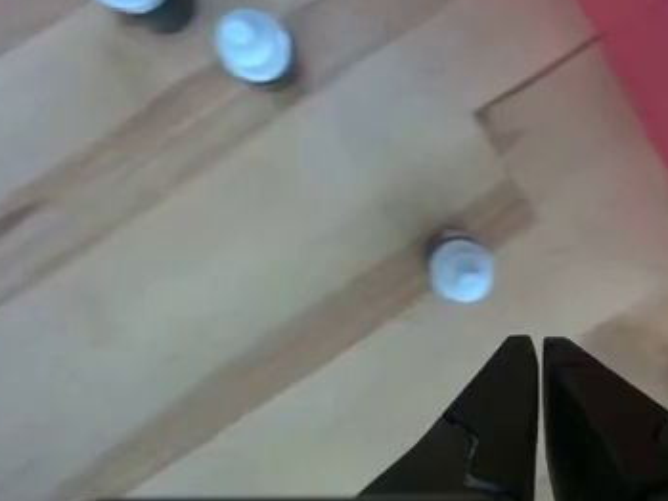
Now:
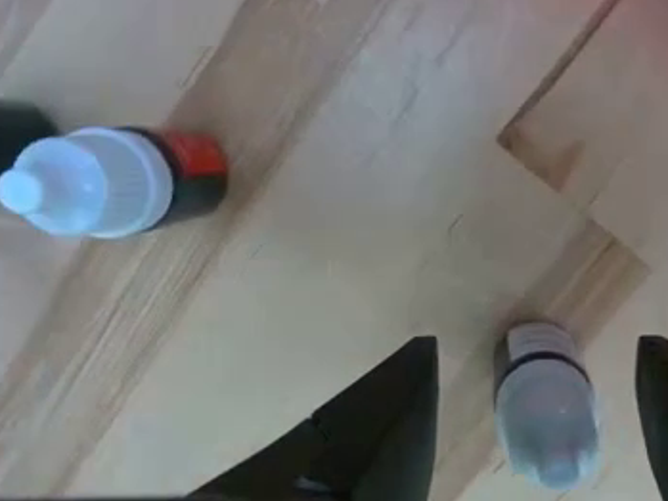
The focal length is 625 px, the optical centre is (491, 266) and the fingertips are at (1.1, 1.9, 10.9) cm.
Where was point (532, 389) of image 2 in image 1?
[456, 254]
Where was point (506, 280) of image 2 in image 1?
[450, 198]
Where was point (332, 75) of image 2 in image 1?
[388, 37]
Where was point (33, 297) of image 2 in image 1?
[127, 105]
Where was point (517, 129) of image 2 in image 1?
[487, 111]
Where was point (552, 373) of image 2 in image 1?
[470, 247]
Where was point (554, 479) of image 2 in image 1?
[459, 296]
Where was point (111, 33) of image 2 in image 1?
out of view
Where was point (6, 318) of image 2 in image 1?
[101, 112]
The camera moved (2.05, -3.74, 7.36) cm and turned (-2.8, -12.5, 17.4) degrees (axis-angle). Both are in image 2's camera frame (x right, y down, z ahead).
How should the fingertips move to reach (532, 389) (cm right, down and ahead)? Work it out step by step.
Match in image 1: (456, 254)
Lens distortion: small
Corrected for the turn = (456, 254) rotated by (2.8, 12.5, -17.4) degrees = (585, 214)
Parallax in y = 214 - 389 = -175 px
Pixels from centre = 214 - 266 = -52 px
Depth = (focal length * move down - pixels from centre * move ahead) / parallax = (625 * (-3.74) - (-52) * 7.36) / (-175) = (-2337.5 - (-382.72)) / (-175) = -1954.78 / (-175) = 11.2 cm
Right of the camera = (x - centre x) * depth / focal length = (532 - 491) * 11.2 / 625 = 0.7 cm
Down from the camera = (y - centre y) * depth / focal length = (389 - 266) * 11.2 / 625 = 2.2 cm
From the fingertips = (right, down, depth) - fingertips = (0.7, 2.2, 11.2) - (1.1, 1.9, 10.9) = (-0.4, 0.3, 0.3) cm
Between the fingers? yes
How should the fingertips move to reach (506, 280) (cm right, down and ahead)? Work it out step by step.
Match in image 1: (450, 198)
Lens distortion: small
Corrected for the turn = (450, 198) rotated by (2.8, 12.5, -17.4) degrees = (562, 162)
Parallax in y = 162 - 280 = -118 px
Pixels from centre = 162 - 266 = -104 px
Depth = (focal length * move down - pixels from centre * move ahead) / parallax = (625 * (-3.74) - (-104) * 7.36) / (-118) = (-2337.5 - (-765.44)) / (-118) = -1572.06 / (-118) = 13.3 cm
Right of the camera = (x - centre x) * depth / focal length = (506 - 491) * 13.3 / 625 = 0.3 cm
Down from the camera = (y - centre y) * depth / focal length = (280 - 266) * 13.3 / 625 = 0.3 cm
From the fingertips = (right, down, depth) - fingertips = (0.3, 0.3, 13.3) - (1.1, 1.9, 10.9) = (-0.8, -1.6, 2.4) cm
Between the fingers? no
